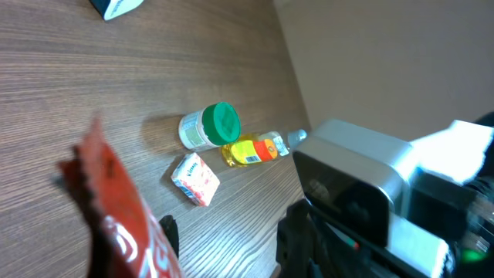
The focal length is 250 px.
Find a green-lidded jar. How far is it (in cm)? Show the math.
Pixel: (210, 126)
Edge pixels: (179, 137), (239, 118)
Span in pixels = √((239 − 179)² + (137 − 118)²) = 63 px
Actual span ≈ 10.0 cm
Depth = focal length × actual span ÷ span in pixels = 250 × 10.0 ÷ 63 = 39.7 cm
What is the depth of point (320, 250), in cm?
12.4
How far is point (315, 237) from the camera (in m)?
0.130
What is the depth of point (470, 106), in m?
0.711
